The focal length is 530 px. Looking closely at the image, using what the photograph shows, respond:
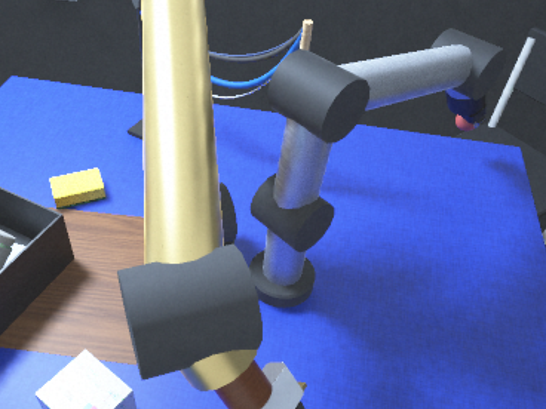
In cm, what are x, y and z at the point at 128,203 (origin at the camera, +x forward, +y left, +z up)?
(110.8, 30.7, 0.2)

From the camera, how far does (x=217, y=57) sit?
107.9cm

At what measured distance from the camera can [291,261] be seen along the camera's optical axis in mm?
903

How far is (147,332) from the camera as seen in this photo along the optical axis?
459 millimetres

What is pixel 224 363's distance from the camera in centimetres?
50.3

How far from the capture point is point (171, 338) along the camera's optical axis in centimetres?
46.7

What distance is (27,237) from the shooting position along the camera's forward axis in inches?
39.72

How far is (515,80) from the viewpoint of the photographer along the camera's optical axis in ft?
6.821

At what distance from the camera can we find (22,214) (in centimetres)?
96.0

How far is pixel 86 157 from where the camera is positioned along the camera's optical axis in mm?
1205

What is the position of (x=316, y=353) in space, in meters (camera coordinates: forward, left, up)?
(0.895, -0.071, -0.247)

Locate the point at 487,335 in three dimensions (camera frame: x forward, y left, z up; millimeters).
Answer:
(957, -360, -224)
